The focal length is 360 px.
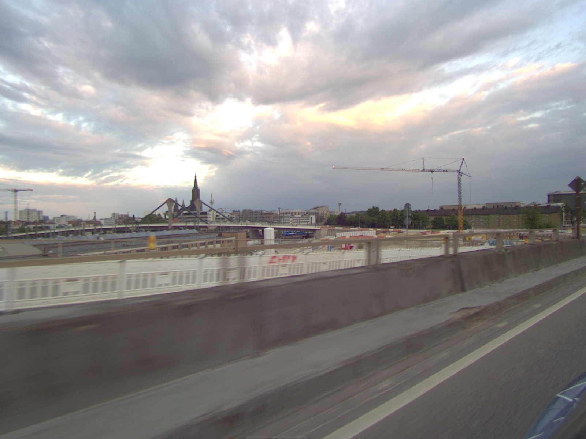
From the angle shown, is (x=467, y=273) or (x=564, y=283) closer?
(x=467, y=273)

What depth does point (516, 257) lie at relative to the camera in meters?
8.46

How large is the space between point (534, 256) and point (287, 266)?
700 cm

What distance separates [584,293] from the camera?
7294 millimetres

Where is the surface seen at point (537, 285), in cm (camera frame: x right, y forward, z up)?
(463, 714, -121)

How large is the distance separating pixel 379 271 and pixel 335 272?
2.63 m

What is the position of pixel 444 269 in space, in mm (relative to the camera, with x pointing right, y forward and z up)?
(2503, 6144, -794)

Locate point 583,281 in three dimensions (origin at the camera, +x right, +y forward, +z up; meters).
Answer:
(6.71, 8.75, -1.37)

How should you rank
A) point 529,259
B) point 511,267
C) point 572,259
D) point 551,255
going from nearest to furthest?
point 511,267, point 529,259, point 551,255, point 572,259

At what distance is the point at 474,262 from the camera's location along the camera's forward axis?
6905mm

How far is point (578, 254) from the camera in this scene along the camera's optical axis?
12.0 metres

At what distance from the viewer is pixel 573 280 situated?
8717mm

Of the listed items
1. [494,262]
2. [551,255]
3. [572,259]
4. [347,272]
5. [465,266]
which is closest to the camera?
[465,266]

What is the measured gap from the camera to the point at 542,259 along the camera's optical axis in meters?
9.63

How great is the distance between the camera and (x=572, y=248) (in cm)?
1170

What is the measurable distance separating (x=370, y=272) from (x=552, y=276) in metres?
8.52

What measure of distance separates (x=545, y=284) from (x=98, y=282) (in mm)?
9433

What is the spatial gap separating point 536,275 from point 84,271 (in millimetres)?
10071

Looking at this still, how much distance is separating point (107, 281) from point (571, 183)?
15093 mm

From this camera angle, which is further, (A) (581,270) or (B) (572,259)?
(B) (572,259)

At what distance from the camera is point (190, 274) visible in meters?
10.0

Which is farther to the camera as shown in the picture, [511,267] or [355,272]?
[355,272]

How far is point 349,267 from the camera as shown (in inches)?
594
